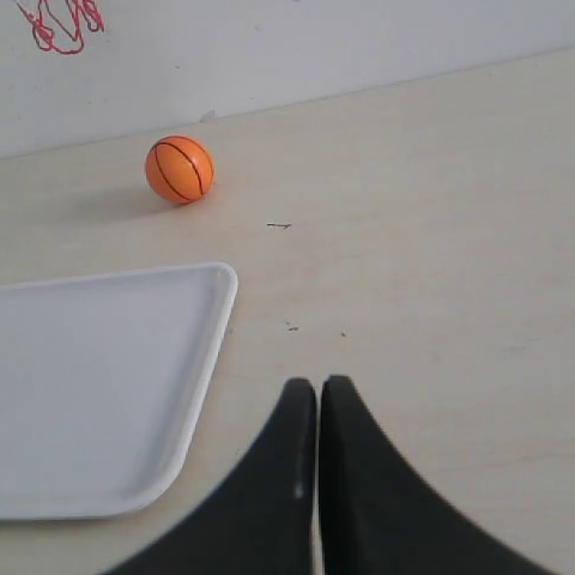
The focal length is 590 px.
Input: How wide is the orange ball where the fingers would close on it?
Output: about 5.8 cm
